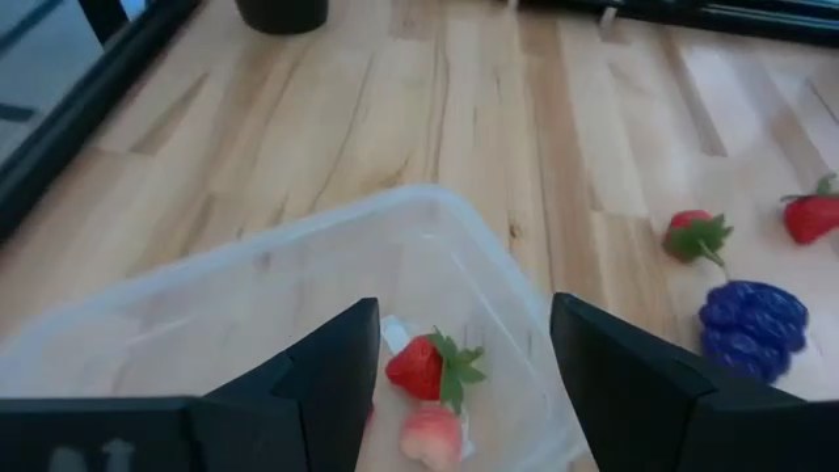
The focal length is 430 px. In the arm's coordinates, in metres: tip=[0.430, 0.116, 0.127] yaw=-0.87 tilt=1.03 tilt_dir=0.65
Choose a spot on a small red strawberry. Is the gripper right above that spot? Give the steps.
Small red strawberry: at (429, 369)
Where the gripper would land: (429, 424)
Offset right in the picture ≈ 0.000 m
Offset up in the picture ≈ 0.025 m
Picture right, in the arm's axes = (cos(yaw), sin(yaw)) = (cos(-0.87), sin(-0.87)) = (0.645, -0.764)
Picture up, in the arm's axes = (-sin(yaw), cos(yaw)) = (0.764, 0.645)
Move = offset right × picture right + offset up × picture up = 0.000 × (0.645, -0.764) + 0.025 × (0.764, 0.645) = (0.019, 0.016) m
Target = tip + move = (0.430, 0.116) + (0.019, 0.016) = (0.449, 0.132) m
Distance to move = √(0.019² + 0.016²) = 0.025 m
Lined up (within 0.02 m)? 0.025 ≥ 0.02, so no
